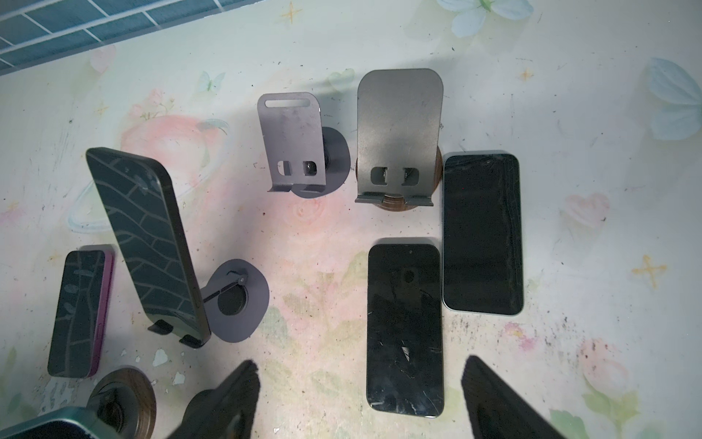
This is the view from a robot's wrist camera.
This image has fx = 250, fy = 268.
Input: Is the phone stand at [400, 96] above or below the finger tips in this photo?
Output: Above.
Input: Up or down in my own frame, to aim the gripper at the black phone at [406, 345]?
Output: Down.
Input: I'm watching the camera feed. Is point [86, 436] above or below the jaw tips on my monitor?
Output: Below.
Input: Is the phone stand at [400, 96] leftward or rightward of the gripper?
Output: Right.
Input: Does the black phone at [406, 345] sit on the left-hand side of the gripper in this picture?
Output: Nope.
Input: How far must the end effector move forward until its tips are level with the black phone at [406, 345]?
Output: 10.3 cm.
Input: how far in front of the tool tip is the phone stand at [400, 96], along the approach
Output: 16.1 cm.
